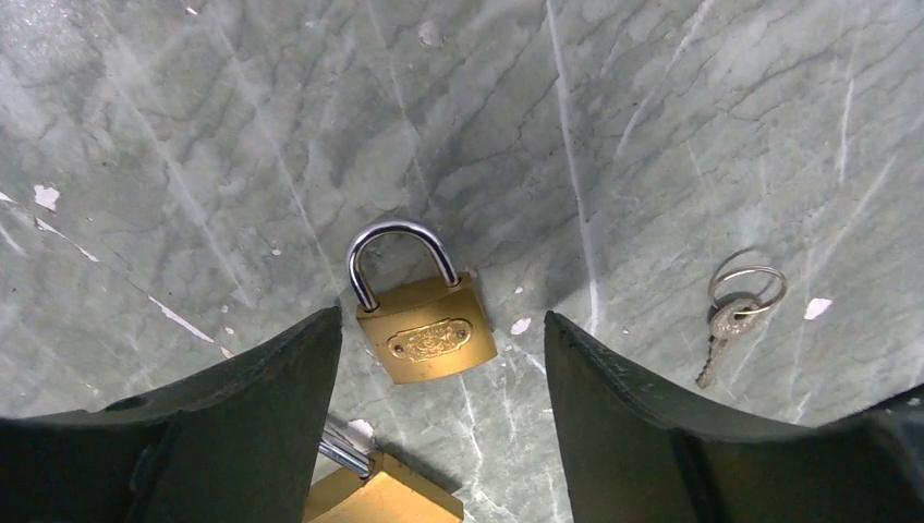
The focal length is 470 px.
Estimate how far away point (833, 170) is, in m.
0.14
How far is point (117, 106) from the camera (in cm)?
11.4
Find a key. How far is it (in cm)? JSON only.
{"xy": [729, 324], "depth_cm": 16.5}
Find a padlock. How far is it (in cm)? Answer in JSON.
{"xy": [425, 324], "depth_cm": 14.4}
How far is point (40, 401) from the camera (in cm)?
16.5
